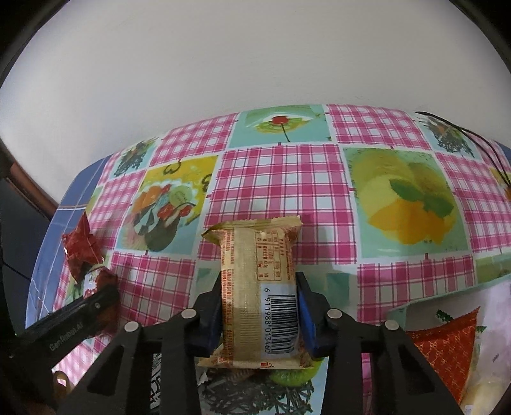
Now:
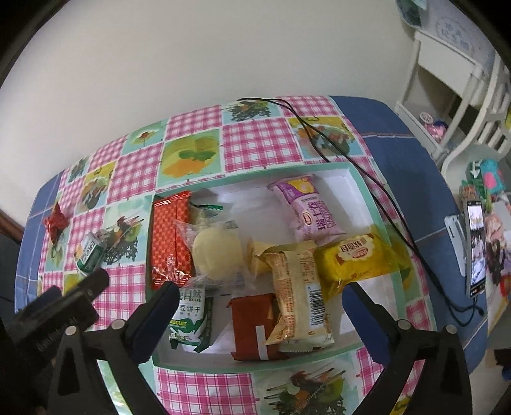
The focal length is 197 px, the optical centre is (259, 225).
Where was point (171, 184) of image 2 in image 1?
[393, 258]
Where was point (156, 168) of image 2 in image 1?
[348, 204]
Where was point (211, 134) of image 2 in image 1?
[427, 161]
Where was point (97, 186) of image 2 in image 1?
[171, 202]
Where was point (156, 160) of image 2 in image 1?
[337, 182]
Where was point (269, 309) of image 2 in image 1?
out of view
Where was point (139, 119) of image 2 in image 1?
[264, 93]
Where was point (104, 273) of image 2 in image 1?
moved
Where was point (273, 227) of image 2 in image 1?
out of view
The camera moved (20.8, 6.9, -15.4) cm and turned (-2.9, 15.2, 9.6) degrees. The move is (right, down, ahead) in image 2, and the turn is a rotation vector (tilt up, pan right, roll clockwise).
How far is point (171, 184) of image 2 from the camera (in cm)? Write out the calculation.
In image 1: (393, 258)
Lens distortion: too large to triangulate
Depth by eye ≈ 28.9 cm
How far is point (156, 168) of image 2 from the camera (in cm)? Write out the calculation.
In image 1: (348, 204)
Lens distortion: too large to triangulate
Depth by eye ≈ 30.6 cm
